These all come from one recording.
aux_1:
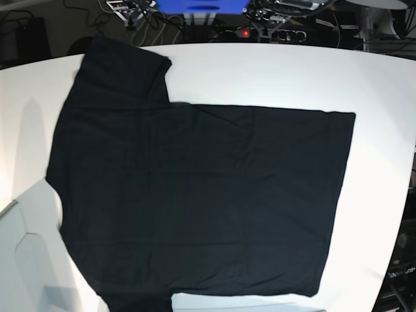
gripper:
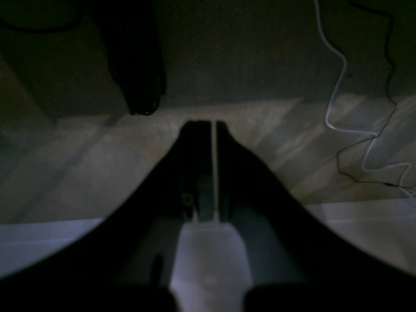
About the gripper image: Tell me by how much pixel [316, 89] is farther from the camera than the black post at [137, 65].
105 mm

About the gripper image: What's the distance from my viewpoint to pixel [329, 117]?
751 mm

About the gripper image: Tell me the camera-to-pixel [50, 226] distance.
1190 mm

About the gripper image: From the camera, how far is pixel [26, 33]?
525 mm

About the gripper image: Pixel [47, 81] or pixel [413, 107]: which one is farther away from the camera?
Pixel [413, 107]

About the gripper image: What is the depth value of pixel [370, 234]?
1135 mm

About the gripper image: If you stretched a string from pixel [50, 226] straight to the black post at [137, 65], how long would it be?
1048 mm

